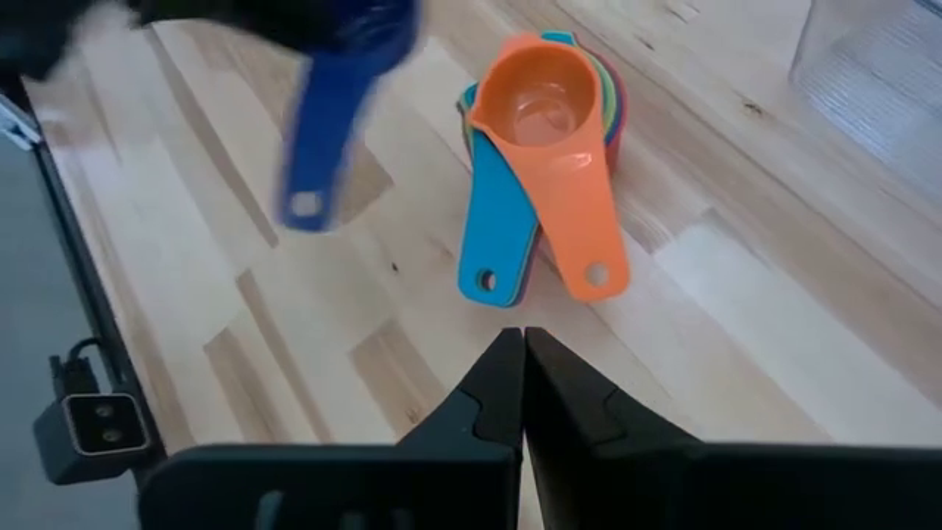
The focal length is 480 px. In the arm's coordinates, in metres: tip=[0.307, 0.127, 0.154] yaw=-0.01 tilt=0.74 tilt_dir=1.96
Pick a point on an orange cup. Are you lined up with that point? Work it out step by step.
Orange cup: pixel (537, 103)
Where the gripper would land if it went straight down: (598, 389)
Error right in the image ≈ -0.015 m
Error up in the image ≈ 0.144 m
Image right, in the arm's axes = (cos(yaw), sin(yaw)) = (cos(-0.01), sin(-0.01)) = (1.000, -0.010)
Image up, in the arm's axes = (-sin(yaw), cos(yaw)) = (0.010, 1.000)
Move = error right × image right + error up × image up = -0.015 × (1.000, -0.010) + 0.144 × (0.010, 1.000) = (-0.014, 0.144) m
Target = tip + move = (0.307, 0.127) + (-0.014, 0.144) = (0.293, 0.271) m
Length of the move = √((-0.014)² + 0.144²) = 0.145 m
Lined up (within 0.02 m)? 0.145 ≥ 0.02, so no
